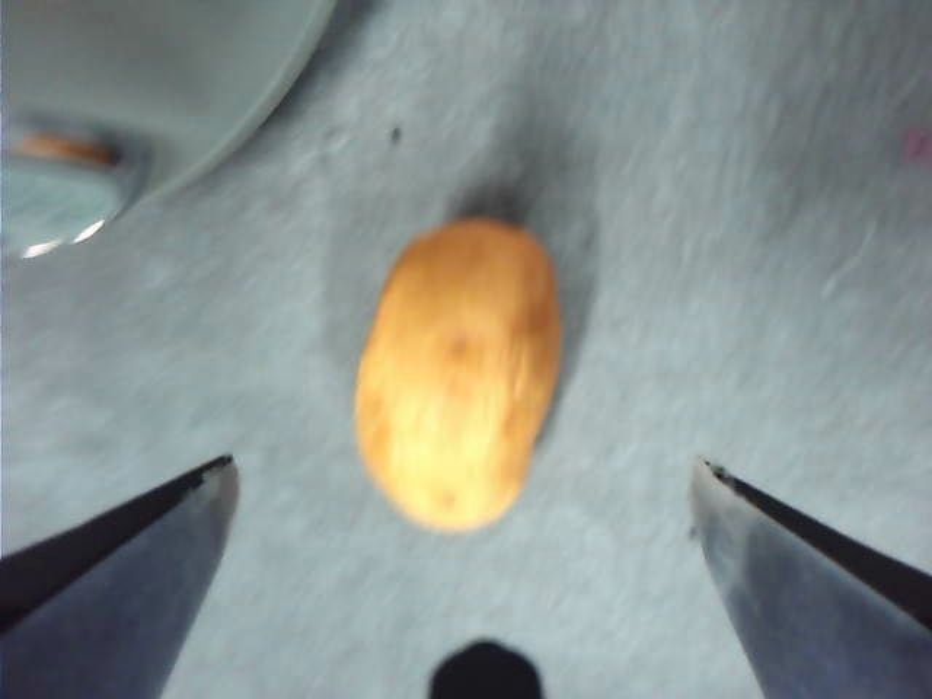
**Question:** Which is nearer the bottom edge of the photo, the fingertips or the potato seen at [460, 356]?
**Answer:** The fingertips

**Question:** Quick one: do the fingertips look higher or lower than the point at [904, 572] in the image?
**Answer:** Higher

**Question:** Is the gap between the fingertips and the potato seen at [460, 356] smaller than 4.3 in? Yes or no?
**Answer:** Yes

